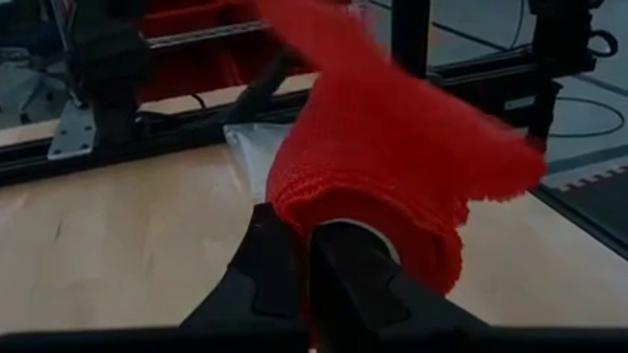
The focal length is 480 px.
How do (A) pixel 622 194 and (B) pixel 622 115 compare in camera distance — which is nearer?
(A) pixel 622 194

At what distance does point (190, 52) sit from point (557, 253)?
1.697 meters

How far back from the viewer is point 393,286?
0.071 meters

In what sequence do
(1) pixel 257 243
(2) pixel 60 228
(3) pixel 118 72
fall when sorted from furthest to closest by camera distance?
(3) pixel 118 72 > (2) pixel 60 228 > (1) pixel 257 243

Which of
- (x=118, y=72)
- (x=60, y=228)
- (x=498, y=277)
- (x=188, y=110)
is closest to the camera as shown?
(x=498, y=277)

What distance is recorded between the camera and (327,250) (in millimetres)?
83

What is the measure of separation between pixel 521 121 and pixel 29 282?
621 mm

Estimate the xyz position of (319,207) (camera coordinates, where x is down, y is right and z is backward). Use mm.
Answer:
(6, 1, -99)

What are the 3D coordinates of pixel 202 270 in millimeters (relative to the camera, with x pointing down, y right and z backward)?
(74, -89, -379)

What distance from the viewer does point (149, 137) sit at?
1.790 feet

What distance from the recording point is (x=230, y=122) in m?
0.555

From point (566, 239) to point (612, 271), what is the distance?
0.041m

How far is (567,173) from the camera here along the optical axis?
190.8cm

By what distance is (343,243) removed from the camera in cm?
8.7

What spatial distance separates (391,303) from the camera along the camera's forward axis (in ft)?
0.220

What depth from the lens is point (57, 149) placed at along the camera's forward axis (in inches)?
20.75

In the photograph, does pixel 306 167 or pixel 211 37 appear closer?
pixel 306 167

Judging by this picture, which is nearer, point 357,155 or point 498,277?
point 357,155

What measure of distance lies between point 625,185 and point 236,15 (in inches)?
60.22

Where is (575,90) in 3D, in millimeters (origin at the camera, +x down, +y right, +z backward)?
(-453, 1344, -2611)

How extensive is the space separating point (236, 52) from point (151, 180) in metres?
1.497

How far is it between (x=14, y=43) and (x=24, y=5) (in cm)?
26.1

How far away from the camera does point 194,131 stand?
55.0 cm
